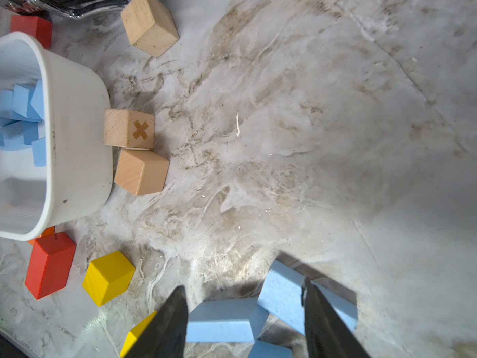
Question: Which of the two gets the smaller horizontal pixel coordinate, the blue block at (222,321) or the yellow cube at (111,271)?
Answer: the yellow cube

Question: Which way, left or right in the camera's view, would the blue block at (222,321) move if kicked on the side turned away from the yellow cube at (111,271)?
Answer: left

